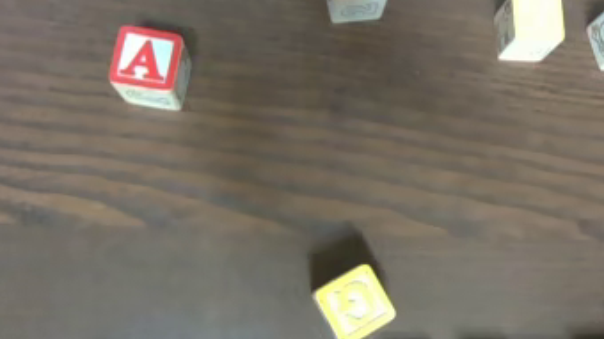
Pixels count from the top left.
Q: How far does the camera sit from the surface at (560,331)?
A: 304 millimeters
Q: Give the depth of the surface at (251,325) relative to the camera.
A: 301 millimeters
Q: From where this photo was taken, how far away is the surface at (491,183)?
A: 321 millimeters
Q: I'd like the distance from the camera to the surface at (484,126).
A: 328 millimeters
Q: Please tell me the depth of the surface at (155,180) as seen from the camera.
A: 316 millimeters
